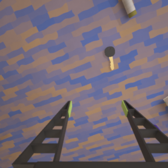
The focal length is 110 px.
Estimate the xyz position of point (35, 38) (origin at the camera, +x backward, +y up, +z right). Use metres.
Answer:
(-0.257, 0.102, -0.109)

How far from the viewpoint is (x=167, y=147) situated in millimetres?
94

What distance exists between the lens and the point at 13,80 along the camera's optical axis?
0.294m

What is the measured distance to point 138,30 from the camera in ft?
0.804

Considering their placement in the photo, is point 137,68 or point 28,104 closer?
point 137,68

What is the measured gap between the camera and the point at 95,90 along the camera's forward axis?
11.78 inches

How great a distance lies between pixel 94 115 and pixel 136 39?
0.740ft

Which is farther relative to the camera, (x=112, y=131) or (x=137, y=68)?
(x=112, y=131)

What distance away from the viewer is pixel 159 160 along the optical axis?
38.9 centimetres

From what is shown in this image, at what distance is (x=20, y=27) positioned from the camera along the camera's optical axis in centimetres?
24.9

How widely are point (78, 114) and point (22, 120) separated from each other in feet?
0.552

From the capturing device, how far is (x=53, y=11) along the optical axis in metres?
0.237

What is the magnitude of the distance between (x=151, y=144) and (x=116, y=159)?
37.0 centimetres

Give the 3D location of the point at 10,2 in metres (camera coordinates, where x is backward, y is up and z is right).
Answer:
(-0.234, 0.166, -0.150)

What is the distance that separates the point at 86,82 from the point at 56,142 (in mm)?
228

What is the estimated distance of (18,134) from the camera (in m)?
0.359

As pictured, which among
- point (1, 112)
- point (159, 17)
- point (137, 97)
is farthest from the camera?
point (1, 112)
